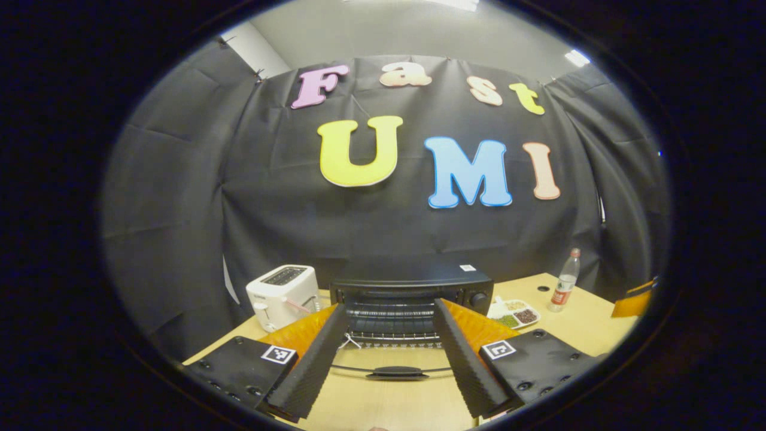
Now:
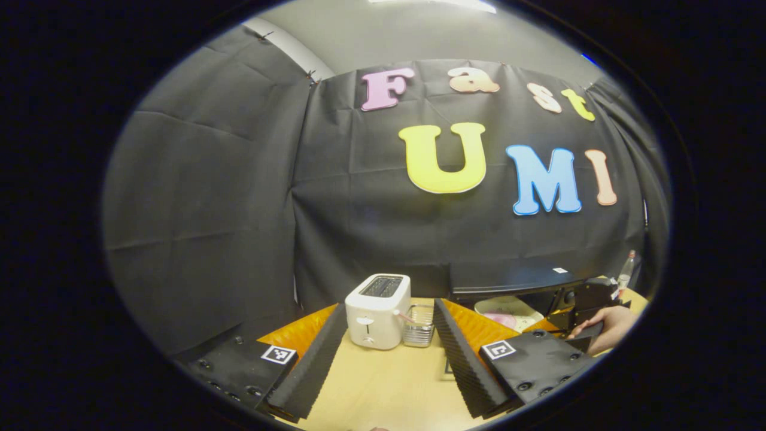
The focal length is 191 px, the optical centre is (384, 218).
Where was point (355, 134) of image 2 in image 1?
[280, 132]
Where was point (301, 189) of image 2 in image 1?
[229, 185]
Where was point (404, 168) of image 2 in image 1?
[318, 162]
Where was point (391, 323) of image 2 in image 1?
[284, 310]
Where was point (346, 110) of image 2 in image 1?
[278, 108]
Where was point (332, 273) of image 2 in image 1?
[255, 265]
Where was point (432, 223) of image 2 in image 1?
[341, 216]
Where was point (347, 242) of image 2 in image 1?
[267, 236]
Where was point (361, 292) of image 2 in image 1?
[264, 280]
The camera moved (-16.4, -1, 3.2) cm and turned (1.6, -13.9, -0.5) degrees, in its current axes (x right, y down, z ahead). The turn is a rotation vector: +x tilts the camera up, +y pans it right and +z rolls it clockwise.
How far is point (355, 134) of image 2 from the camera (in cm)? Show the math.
Match in image 1: (280, 132)
Lens distortion: too large to triangulate
Estimated depth ~ 80.7 cm
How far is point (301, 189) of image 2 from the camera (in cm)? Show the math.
Match in image 1: (229, 185)
Lens distortion: too large to triangulate
Estimated depth ~ 78.9 cm
